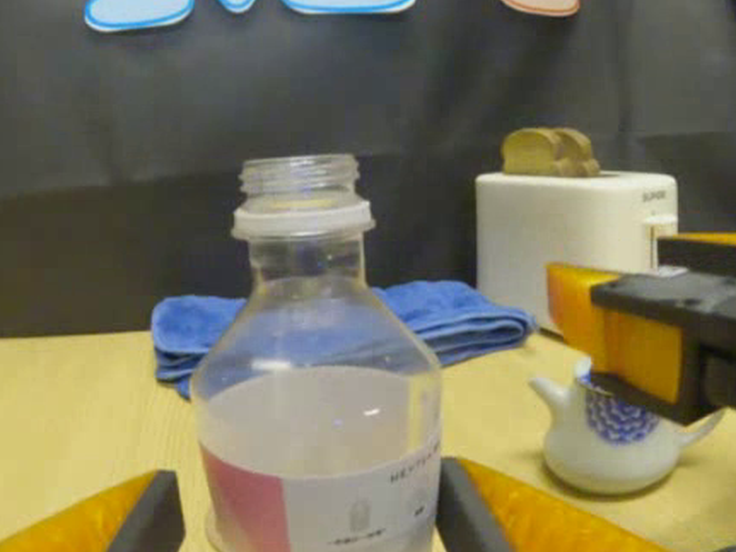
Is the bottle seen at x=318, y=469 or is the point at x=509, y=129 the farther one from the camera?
point at x=509, y=129
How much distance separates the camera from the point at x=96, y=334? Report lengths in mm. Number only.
539
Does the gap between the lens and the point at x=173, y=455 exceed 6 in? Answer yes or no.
Yes.
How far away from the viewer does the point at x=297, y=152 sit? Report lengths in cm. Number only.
54.6
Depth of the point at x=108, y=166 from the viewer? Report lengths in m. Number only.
0.501
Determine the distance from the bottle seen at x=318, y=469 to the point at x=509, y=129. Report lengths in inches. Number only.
22.6
